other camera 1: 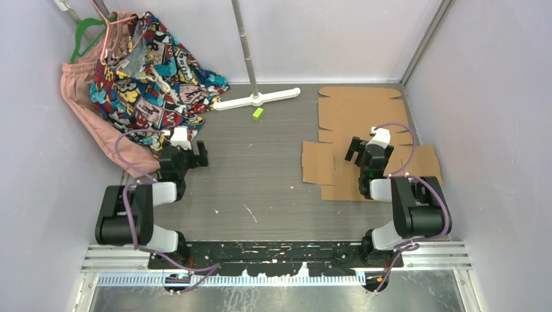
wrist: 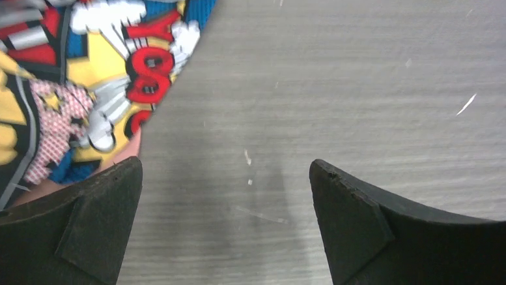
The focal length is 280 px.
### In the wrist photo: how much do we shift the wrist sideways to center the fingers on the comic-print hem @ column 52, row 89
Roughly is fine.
About 4 in left.

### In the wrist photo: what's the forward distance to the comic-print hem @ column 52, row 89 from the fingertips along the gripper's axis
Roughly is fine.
About 2 in, forward only.

